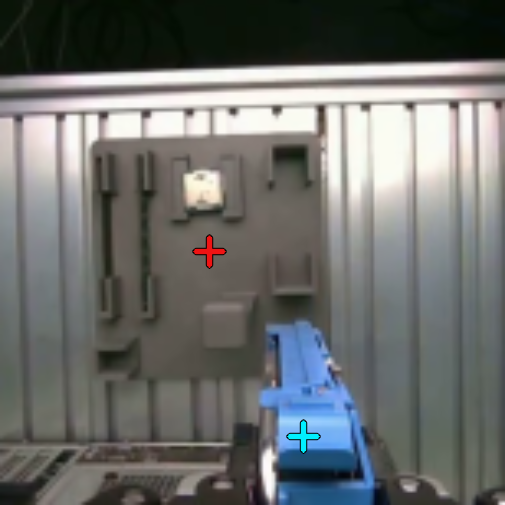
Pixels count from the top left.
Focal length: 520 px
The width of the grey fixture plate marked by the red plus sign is 20.1 cm.
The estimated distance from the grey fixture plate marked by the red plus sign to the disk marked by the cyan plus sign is 35.7 cm.
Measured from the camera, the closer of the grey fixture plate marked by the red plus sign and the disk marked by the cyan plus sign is the disk.
